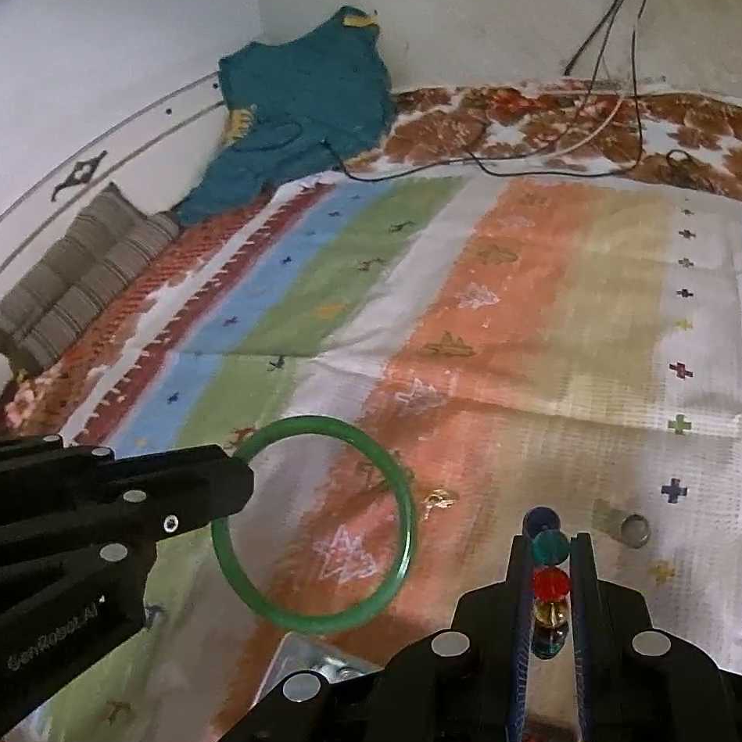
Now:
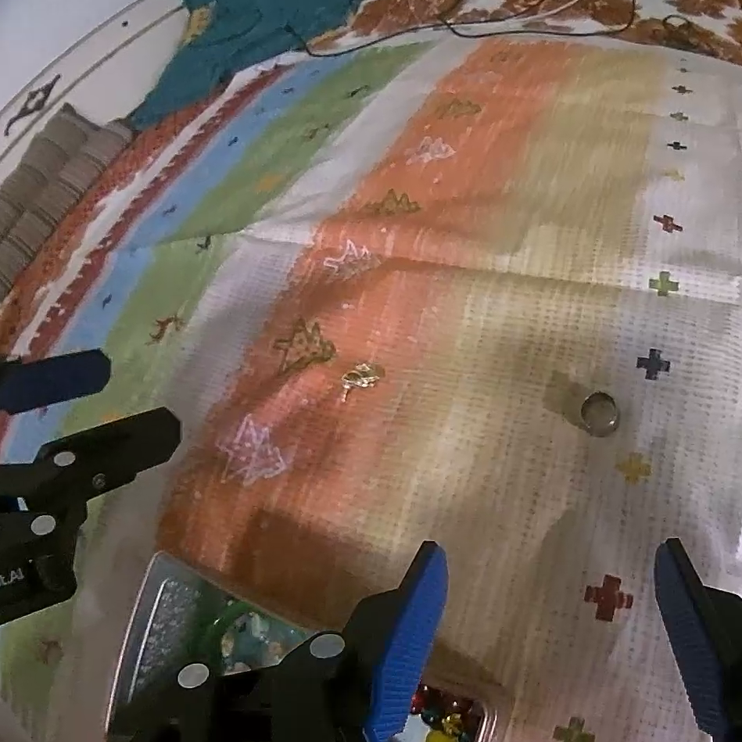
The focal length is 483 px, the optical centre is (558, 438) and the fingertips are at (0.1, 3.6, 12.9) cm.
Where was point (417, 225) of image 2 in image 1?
[476, 369]
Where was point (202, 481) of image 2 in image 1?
[300, 577]
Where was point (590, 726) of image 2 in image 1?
out of view
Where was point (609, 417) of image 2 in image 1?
[642, 533]
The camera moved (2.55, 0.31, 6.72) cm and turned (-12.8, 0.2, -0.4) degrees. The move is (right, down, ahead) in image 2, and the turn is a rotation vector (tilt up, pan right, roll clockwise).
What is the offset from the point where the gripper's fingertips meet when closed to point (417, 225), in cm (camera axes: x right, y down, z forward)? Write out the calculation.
In image 1: (476, 369)
Lens distortion: too large to triangulate
Estimated depth: about 28.1 cm
Right of the camera: about -9.1 cm
Down from the camera: about -13.8 cm
From the fingertips = (right, down, depth) - fingertips = (-9.1, -13.8, 28.1) - (0.1, 3.6, 12.9) = (-9.2, -17.4, 15.2) cm
Between the fingers? no
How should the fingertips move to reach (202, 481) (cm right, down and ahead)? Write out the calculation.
In image 1: (300, 577)
Lens distortion: too large to triangulate
Estimated depth: about 20.1 cm
Right of the camera: about -18.6 cm
Down from the camera: about 2.2 cm
From the fingertips = (right, down, depth) - fingertips = (-18.6, 2.2, 20.1) - (0.1, 3.6, 12.9) = (-18.7, -1.4, 7.2) cm
Between the fingers? no
